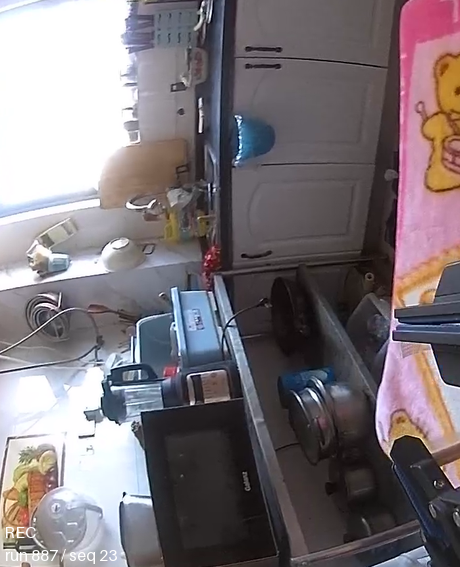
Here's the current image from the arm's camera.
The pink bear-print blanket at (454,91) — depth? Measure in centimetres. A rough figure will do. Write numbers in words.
Forty-two centimetres.
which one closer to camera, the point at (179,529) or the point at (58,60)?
The point at (179,529).
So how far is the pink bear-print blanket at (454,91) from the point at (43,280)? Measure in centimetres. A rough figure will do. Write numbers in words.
One hundred eighty-nine centimetres.
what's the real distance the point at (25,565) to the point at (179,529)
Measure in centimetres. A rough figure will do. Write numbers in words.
Seventy-three centimetres.
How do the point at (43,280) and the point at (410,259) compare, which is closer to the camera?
The point at (410,259).
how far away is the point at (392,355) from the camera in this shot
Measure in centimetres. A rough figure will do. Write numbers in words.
Sixty-six centimetres.
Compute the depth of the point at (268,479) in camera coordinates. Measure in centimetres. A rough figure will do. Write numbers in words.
Eighty-eight centimetres.
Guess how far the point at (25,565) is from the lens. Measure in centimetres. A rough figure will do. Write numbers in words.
Ninety-seven centimetres.
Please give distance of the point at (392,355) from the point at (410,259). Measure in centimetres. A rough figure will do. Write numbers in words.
Nineteen centimetres.
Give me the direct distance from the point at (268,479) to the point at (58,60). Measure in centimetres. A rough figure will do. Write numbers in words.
Two hundred two centimetres.
